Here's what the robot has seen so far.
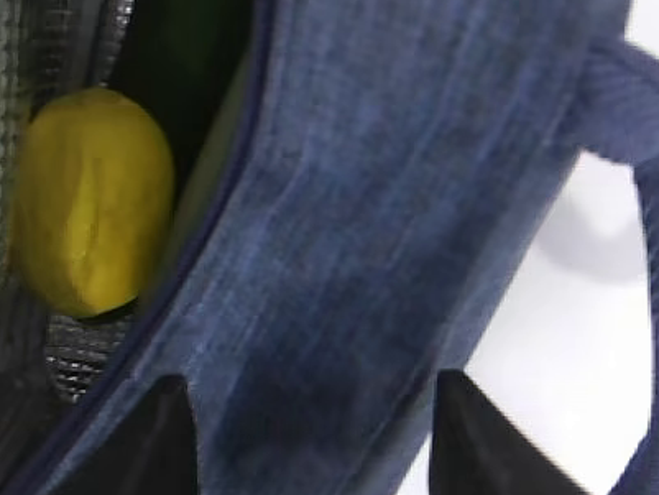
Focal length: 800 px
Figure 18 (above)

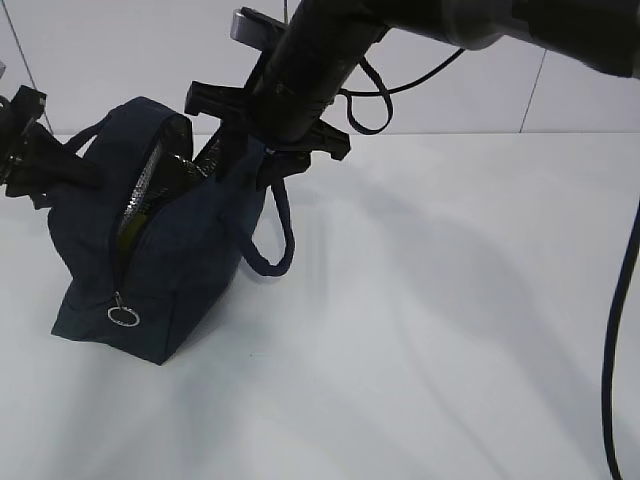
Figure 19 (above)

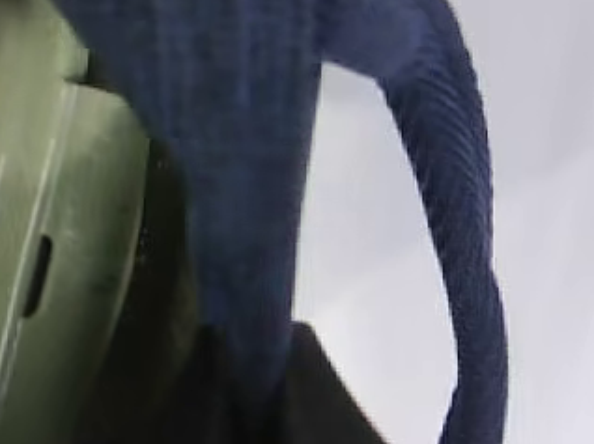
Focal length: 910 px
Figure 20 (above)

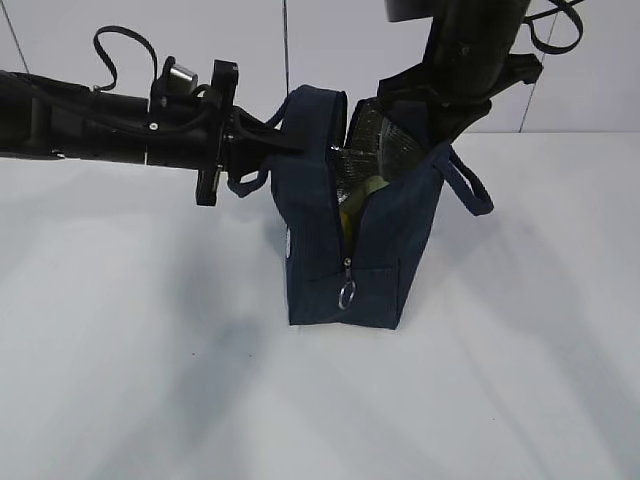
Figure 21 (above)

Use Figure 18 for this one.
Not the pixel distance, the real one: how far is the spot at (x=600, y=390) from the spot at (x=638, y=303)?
3.3 centimeters
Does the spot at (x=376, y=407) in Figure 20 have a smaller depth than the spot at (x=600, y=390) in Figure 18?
no
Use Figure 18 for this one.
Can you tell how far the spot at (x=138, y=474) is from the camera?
8.8 centimeters
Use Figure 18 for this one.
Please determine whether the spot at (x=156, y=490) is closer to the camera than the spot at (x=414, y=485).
yes
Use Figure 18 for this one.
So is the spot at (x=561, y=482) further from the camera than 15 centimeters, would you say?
no
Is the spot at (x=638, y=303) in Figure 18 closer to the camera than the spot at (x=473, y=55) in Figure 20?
yes
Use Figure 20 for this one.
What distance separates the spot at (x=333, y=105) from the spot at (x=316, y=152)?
1.7 centimeters
